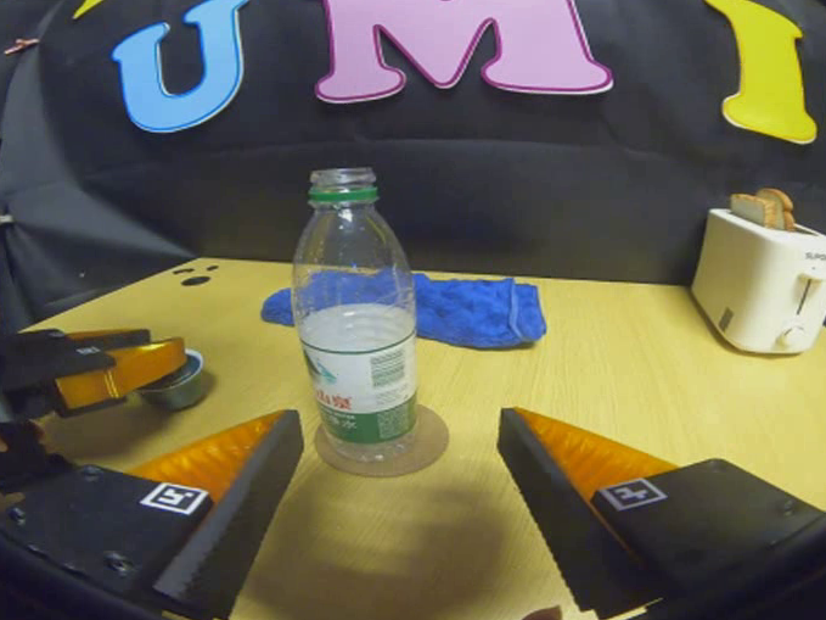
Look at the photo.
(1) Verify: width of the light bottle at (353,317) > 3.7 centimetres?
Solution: yes
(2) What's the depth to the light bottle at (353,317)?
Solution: Estimated at 179 millimetres.
